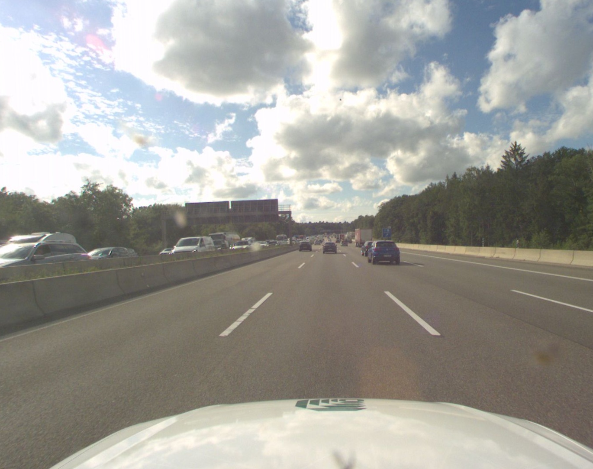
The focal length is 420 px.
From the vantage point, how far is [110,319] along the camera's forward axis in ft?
28.6

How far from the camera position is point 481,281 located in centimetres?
1437

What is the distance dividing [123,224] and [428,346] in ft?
260

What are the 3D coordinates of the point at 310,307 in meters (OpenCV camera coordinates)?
(0.34, 1.69, 9.80)

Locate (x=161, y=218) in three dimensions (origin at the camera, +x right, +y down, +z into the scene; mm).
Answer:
(-25089, -2876, 80941)

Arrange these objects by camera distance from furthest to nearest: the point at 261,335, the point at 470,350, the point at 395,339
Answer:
the point at 261,335
the point at 395,339
the point at 470,350

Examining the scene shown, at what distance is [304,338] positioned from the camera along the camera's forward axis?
261 inches

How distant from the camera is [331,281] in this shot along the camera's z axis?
16.1 m

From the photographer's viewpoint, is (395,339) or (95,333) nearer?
(395,339)

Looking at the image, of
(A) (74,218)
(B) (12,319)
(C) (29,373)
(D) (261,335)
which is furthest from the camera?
(A) (74,218)

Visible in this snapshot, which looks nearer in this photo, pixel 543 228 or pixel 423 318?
pixel 423 318

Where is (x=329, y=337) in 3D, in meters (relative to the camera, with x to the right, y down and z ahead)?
(0.55, 1.62, 6.63)

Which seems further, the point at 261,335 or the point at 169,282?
the point at 169,282

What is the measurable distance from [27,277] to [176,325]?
198 inches

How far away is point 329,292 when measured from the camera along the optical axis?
1242 cm

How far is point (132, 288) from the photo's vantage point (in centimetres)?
1325

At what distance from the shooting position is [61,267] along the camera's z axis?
1223 cm

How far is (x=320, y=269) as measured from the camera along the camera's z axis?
23.4m

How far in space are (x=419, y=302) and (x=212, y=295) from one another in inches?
235

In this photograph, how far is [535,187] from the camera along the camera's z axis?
75.8 metres

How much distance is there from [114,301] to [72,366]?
255 inches

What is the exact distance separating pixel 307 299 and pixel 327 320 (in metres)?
3.10

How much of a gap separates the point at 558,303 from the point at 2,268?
12.8 metres
